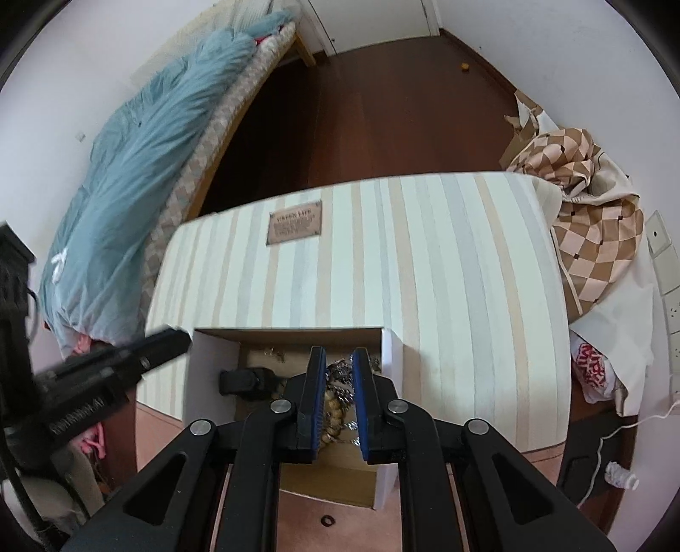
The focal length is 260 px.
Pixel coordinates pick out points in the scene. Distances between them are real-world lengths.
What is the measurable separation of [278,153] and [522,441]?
1.320m

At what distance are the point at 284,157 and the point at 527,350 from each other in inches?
47.12

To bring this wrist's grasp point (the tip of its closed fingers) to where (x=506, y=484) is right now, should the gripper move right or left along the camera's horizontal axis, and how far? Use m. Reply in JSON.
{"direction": "right", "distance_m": 0.043}

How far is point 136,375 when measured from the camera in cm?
11.1

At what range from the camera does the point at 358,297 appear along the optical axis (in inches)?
9.68

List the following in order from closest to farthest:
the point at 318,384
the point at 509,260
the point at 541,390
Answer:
the point at 318,384, the point at 541,390, the point at 509,260

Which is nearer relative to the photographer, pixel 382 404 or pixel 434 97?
pixel 382 404

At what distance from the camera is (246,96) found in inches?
27.94

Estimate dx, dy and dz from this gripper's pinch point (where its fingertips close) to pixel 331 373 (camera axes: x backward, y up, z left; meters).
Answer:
(-0.094, -0.039, 0.008)

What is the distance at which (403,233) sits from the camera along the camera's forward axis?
252 mm

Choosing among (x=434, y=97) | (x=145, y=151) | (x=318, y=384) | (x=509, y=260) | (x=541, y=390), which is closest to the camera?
(x=318, y=384)

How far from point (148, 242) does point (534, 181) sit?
66.7 cm

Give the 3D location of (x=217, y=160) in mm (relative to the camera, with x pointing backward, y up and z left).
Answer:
(-650, 379, 357)

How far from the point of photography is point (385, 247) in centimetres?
25.4

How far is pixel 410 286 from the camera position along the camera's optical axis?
23.2 cm

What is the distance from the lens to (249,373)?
19.6 cm

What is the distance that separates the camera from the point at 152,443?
10.95 inches

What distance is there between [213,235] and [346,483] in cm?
36.4

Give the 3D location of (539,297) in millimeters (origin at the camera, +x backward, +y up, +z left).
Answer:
(-183, -8, -179)

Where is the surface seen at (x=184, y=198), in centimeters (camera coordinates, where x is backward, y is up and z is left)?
(-51.0, 21.1, 36.0)

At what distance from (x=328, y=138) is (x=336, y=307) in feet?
3.423

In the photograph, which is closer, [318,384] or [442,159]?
[318,384]

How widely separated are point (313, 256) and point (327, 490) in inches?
8.80

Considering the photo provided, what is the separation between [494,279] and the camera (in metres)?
0.205

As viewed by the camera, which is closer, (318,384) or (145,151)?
(318,384)

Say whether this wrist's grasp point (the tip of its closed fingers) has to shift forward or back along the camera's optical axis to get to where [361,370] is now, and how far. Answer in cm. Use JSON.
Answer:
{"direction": "back", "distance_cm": 3.1}

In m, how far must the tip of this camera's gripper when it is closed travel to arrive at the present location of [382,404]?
0.052
